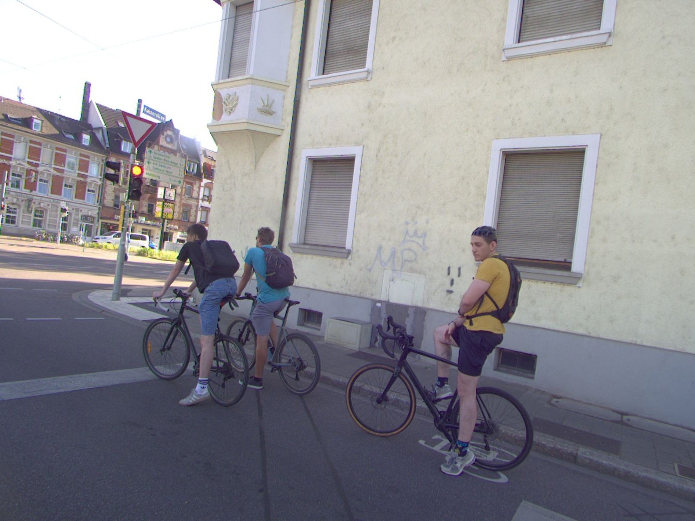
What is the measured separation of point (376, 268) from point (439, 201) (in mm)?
1631

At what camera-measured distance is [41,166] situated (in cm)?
5161

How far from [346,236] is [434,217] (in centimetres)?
189

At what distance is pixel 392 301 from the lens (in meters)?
7.57

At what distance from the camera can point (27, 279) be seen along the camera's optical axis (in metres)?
12.6

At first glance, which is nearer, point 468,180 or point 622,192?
point 622,192

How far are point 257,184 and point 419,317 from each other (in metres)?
4.85

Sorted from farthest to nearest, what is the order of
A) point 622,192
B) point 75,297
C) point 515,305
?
point 75,297 > point 622,192 > point 515,305

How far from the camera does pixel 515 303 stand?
3.39 meters

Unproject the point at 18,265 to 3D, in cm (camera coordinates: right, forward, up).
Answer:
(-1158, 1601, -18)

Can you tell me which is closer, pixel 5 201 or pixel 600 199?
pixel 600 199

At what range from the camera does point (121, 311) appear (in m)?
9.32

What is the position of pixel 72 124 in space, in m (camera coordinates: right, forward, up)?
(-34.78, 57.50, 16.56)

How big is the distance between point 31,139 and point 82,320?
5426 cm

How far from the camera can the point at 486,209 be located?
22.0ft

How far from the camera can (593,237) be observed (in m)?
5.81

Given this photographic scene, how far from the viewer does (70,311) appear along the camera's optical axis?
8672mm

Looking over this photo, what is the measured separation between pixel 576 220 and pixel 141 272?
1904 centimetres

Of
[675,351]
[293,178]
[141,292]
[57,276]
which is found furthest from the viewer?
[57,276]

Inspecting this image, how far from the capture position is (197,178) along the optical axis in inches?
2658

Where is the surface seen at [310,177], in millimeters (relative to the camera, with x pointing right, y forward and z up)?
(-757, 9049, 1665)

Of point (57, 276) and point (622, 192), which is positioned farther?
point (57, 276)

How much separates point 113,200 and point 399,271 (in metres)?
60.0
